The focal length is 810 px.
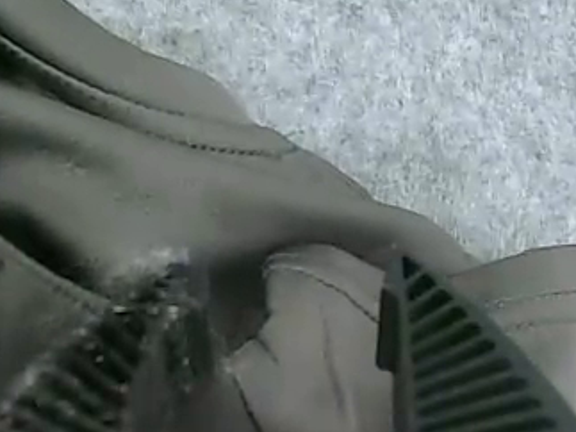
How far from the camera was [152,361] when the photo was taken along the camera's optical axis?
0.111 meters

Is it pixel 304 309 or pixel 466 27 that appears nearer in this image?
pixel 304 309

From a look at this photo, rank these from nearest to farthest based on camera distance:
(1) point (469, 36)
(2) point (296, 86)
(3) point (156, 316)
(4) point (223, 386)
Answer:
(3) point (156, 316), (4) point (223, 386), (2) point (296, 86), (1) point (469, 36)

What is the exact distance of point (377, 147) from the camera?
201 mm

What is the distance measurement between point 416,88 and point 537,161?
0.042 m

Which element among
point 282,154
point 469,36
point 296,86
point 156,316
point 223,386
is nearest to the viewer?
point 156,316

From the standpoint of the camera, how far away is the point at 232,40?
0.190m

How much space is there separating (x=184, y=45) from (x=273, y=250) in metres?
0.057

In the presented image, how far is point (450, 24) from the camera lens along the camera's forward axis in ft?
0.737

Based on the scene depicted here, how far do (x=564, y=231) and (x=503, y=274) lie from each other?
6.9 centimetres

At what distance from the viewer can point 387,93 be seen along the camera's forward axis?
8.14 inches

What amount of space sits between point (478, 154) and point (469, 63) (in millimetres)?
27

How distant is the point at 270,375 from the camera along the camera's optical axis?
5.73 inches

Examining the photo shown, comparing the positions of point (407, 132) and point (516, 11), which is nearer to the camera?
point (407, 132)

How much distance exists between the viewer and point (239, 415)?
0.142 meters

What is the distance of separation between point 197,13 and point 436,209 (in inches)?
3.02

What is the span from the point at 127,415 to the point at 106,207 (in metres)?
0.054

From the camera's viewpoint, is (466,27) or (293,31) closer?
(293,31)

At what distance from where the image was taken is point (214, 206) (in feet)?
0.498

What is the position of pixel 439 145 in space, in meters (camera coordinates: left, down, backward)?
(-0.039, -0.018, -0.211)

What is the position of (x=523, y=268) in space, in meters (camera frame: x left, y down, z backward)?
(-0.047, 0.010, -0.164)

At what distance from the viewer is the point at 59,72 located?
5.86 inches

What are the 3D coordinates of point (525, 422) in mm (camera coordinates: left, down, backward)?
(-27, 24, -96)
